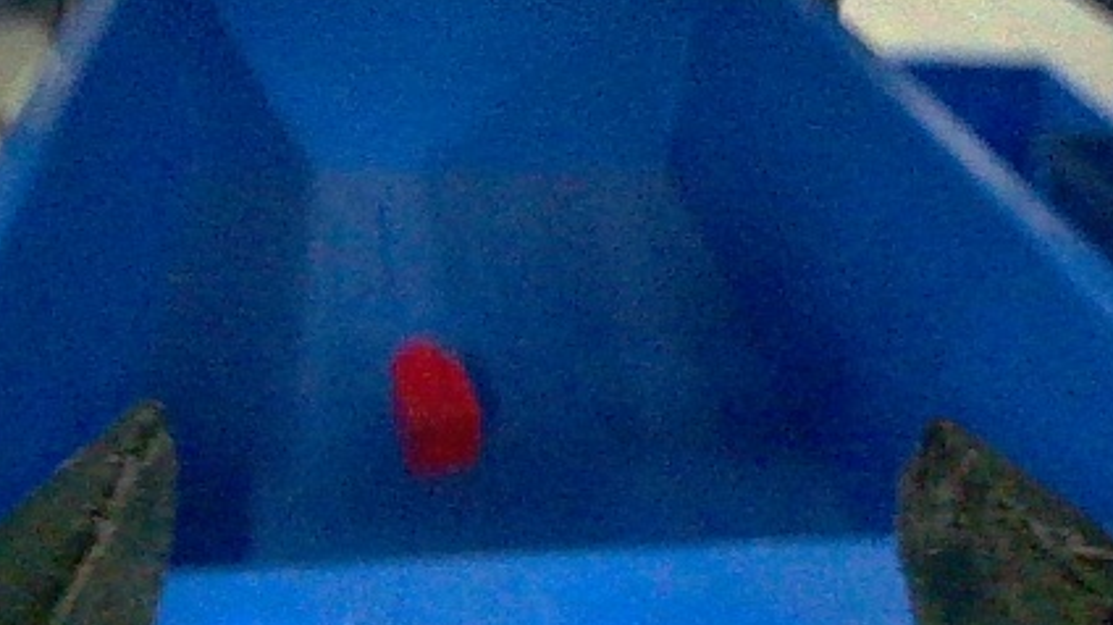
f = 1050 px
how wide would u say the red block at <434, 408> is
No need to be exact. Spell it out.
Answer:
thirty-seven millimetres
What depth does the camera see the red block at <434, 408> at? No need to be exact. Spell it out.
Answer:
four hundred fifty millimetres
